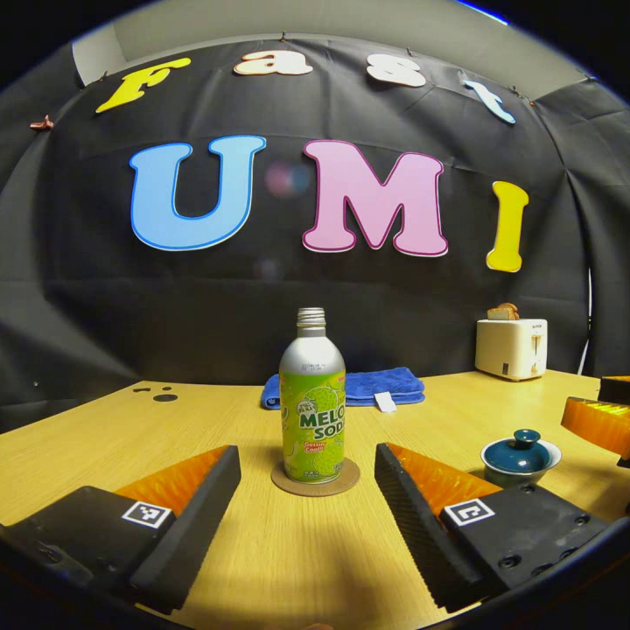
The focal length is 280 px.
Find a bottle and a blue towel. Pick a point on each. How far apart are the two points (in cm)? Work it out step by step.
Bottle: at (311, 366), depth ≈ 24.2 cm
Blue towel: at (394, 381), depth ≈ 59.2 cm
Gap across the image ≈ 22.3 cm
Depth gap = 59.2 − 24.2 = 35.0 cm
Straight-line distance = √(gap across the image² + depth gap²) = √(22.3² + 35.0²) = 41.5 cm
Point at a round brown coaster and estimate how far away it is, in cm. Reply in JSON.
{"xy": [335, 486], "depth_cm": 23.6}
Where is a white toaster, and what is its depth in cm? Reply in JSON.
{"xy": [510, 357], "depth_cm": 56.3}
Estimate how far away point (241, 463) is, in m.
0.295
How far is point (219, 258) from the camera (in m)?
0.585
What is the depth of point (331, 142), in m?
0.547
